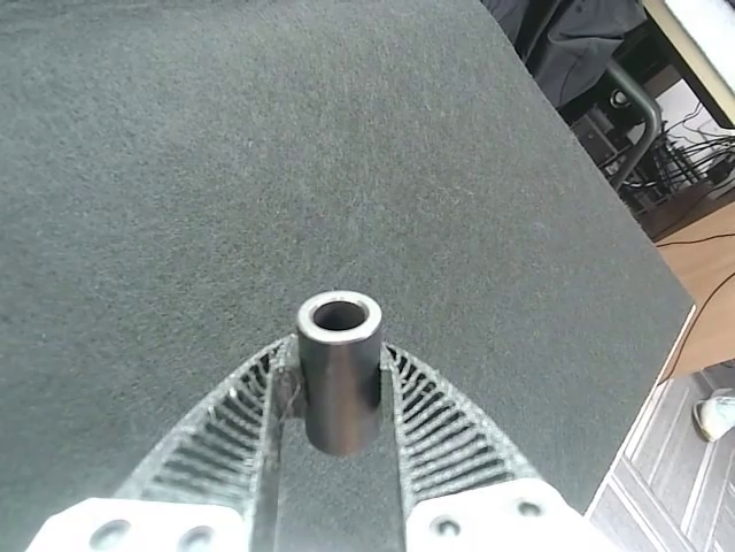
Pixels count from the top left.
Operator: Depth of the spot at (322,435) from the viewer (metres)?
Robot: 0.124 metres from the camera.
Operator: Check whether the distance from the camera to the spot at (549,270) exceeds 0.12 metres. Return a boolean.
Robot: true
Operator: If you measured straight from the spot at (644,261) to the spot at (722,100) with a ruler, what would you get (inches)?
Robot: Close to 22.1 inches.
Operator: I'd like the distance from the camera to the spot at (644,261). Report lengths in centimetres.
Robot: Depth: 36.3 centimetres.
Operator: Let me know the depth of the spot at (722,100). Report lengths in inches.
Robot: Estimated at 29.7 inches.
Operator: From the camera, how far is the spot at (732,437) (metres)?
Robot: It's about 1.782 metres away.
